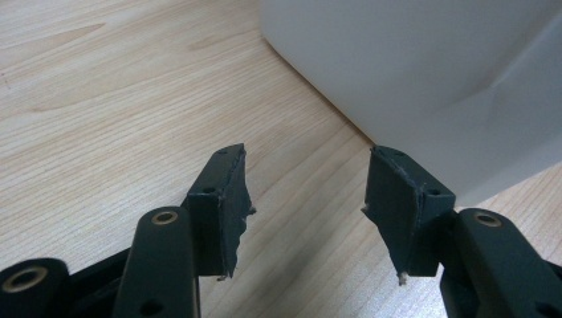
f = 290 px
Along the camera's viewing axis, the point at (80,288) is 6.1cm out.
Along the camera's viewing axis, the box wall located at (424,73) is 10.0cm out.
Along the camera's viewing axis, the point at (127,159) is 13.9cm out.
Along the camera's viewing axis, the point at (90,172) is 13.5cm out.
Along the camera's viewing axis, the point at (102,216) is 12.5cm out.
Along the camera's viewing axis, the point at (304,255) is 12.1cm out.
